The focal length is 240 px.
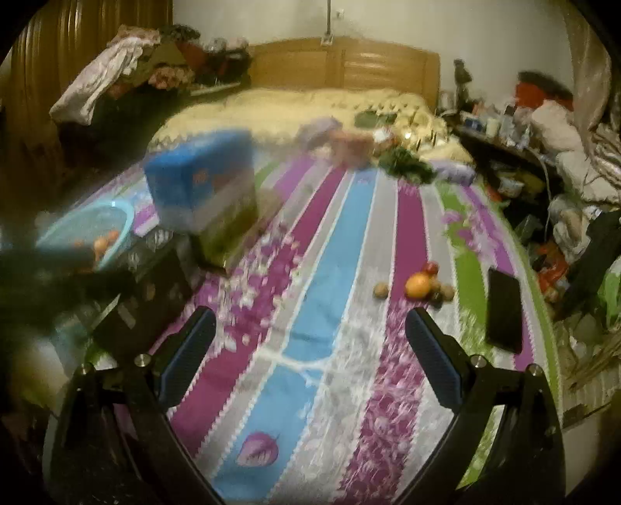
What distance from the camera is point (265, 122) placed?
2.904 feet

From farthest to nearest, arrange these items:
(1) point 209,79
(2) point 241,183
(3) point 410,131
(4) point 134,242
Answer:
(1) point 209,79, (3) point 410,131, (2) point 241,183, (4) point 134,242

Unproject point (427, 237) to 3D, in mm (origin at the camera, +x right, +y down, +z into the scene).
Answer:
(235, -19, 419)

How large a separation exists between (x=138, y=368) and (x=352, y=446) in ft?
0.721

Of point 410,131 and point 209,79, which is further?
point 209,79

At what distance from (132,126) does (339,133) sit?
1.232 m

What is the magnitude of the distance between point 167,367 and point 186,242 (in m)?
0.263

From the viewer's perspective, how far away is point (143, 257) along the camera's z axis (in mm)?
254

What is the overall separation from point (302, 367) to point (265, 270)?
0.542ft

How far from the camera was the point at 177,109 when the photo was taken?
1226 mm

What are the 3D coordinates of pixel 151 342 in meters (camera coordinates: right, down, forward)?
(-0.208, 0.128, 0.255)

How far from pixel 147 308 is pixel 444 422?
37.9 centimetres

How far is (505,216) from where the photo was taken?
971mm

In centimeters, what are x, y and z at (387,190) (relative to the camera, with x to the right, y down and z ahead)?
(20.5, -14.4, 56.8)

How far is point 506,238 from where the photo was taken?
0.401 metres

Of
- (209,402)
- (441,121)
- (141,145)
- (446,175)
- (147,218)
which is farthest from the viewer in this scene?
(141,145)

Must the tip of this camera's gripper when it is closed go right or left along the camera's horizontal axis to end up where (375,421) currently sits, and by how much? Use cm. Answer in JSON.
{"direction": "right", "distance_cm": 7.2}

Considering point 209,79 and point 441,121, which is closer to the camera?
point 441,121

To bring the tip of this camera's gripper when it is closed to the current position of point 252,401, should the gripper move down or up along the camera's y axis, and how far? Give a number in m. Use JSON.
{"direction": "down", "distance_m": 0.132}

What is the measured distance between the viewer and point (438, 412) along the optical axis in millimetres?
192

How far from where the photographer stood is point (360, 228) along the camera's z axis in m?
0.452

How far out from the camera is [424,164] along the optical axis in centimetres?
60.4

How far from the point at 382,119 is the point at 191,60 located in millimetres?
1418

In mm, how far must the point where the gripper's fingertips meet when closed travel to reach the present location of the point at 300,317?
189

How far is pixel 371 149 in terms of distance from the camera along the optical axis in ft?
2.169

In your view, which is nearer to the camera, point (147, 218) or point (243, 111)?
point (147, 218)

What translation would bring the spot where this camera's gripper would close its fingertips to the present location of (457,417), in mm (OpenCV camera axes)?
(42, 12, -84)
